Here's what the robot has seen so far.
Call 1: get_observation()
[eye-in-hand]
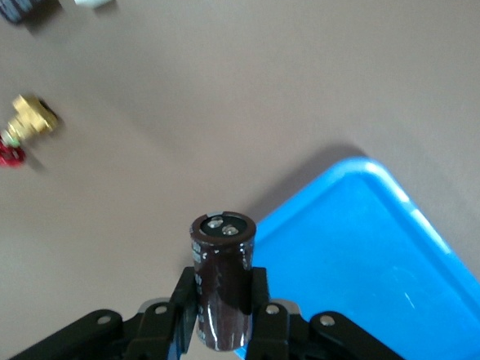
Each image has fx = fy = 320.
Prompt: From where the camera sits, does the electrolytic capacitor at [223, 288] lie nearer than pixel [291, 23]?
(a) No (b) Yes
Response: b

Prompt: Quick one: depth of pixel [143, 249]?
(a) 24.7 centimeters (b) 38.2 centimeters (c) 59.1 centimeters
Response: b

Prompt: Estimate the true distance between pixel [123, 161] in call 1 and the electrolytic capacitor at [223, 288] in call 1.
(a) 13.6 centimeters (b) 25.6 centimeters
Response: b

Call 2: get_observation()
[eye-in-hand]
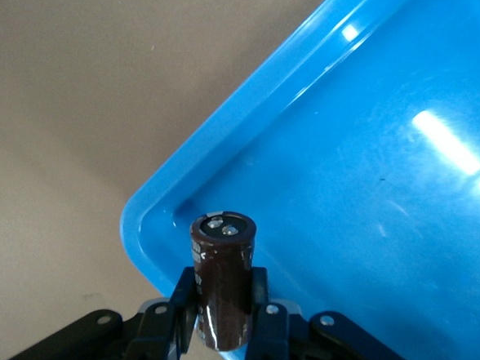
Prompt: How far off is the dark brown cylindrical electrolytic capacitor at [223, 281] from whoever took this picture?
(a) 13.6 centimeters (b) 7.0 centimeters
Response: a

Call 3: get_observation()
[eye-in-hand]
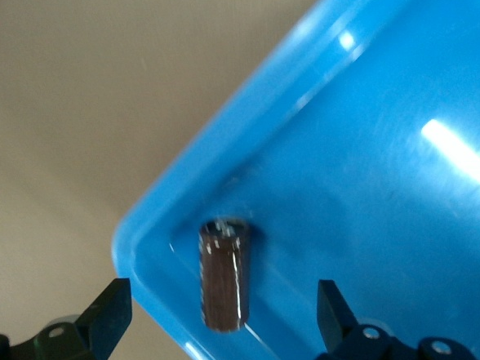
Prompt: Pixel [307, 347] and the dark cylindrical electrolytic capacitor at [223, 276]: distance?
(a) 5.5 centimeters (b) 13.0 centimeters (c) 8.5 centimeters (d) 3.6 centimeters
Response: c

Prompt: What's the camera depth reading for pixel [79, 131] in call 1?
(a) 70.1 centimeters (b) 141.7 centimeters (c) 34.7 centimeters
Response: c

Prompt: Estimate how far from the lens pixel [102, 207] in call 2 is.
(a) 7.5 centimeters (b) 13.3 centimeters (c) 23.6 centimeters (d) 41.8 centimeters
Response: c

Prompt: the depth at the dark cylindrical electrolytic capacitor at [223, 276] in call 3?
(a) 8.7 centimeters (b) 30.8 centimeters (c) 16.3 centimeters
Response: c

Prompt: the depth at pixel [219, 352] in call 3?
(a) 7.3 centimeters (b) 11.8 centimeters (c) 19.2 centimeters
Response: c

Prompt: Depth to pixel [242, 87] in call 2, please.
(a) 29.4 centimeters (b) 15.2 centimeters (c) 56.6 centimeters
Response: b

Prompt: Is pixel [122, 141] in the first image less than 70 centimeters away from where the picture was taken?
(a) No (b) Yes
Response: b

